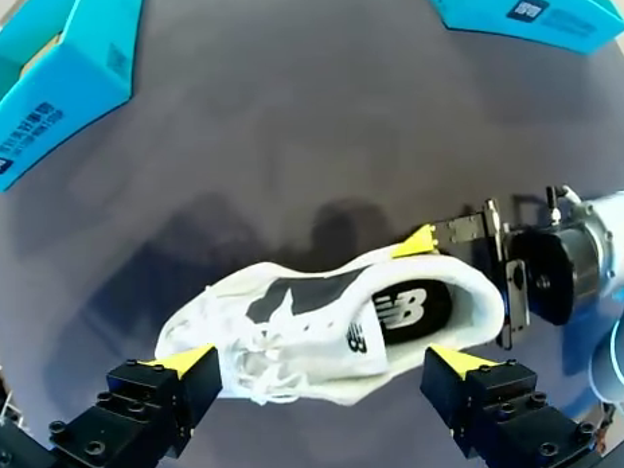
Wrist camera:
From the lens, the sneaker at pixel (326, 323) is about 16.4cm away.
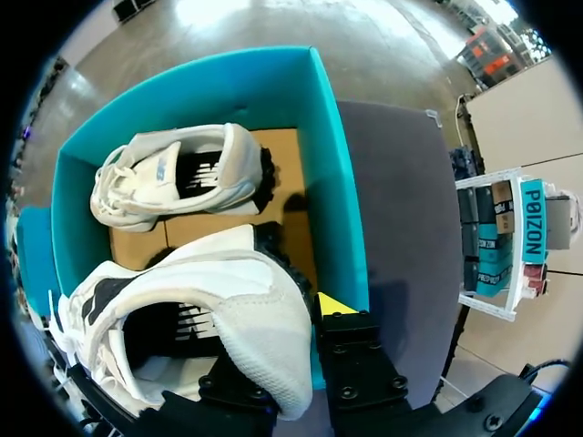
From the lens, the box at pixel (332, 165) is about 13.4cm away.
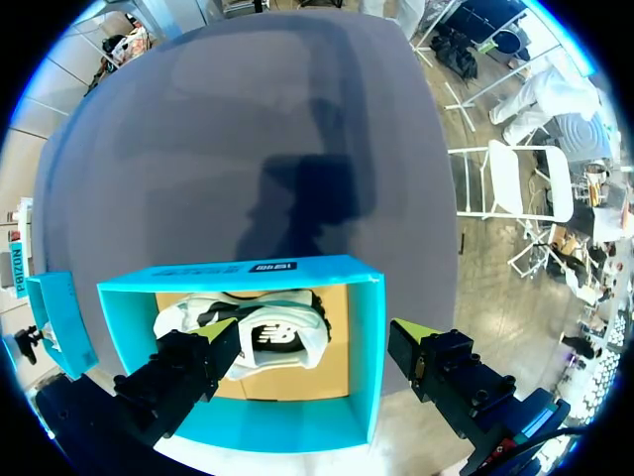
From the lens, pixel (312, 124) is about 31.4cm away.
